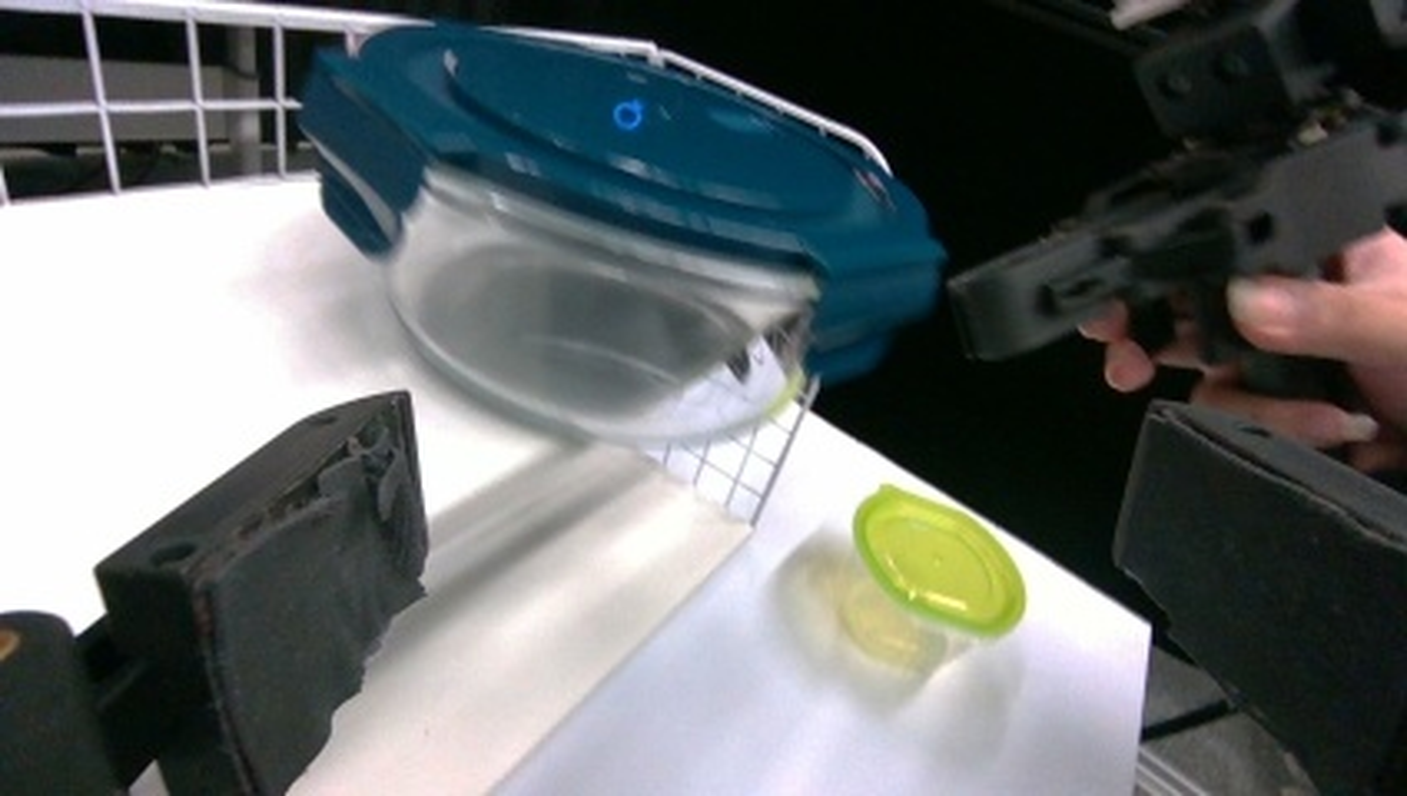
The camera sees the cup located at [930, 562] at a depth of 16.1 in.
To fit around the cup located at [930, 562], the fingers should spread 3.7 in.
